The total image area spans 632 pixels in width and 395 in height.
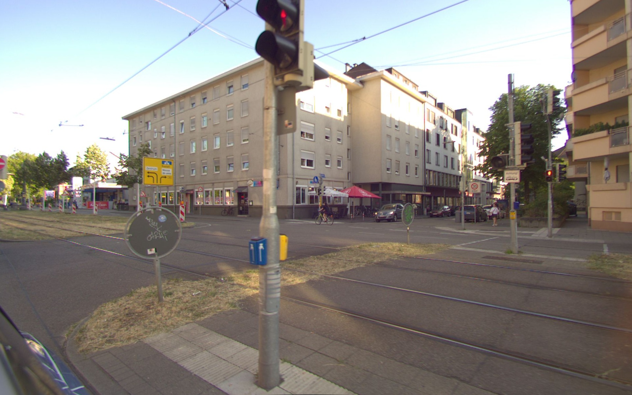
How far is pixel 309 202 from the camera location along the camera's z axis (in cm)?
3202

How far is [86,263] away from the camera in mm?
7688

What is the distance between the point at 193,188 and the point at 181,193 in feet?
28.8

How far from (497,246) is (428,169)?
126 ft

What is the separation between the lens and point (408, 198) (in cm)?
4389

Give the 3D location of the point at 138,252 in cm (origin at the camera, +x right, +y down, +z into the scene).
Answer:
(-487, 155, 929)

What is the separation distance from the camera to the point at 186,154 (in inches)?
1608

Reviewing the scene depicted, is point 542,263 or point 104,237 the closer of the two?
point 542,263

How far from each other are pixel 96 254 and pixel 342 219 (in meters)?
27.5

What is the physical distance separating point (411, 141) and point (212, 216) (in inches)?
1064

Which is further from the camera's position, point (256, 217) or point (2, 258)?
point (256, 217)

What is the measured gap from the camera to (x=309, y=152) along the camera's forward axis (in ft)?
105

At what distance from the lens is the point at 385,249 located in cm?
949

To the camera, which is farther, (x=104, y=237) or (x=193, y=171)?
(x=193, y=171)

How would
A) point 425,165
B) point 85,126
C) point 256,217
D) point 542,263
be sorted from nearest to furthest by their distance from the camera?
point 542,263 < point 85,126 < point 256,217 < point 425,165

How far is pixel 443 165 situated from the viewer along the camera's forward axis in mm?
53253

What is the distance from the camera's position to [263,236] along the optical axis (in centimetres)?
1405

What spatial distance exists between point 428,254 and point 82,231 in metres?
17.3

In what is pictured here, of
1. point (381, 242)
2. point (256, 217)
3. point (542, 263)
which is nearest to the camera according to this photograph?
point (542, 263)

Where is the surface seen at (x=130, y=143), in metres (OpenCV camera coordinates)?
(-28.36, -8.12, 51.63)

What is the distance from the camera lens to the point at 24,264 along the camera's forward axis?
7.77 m

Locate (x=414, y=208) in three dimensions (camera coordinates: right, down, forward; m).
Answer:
(13.92, 1.58, 44.31)

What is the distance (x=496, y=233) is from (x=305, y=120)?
18.3 m
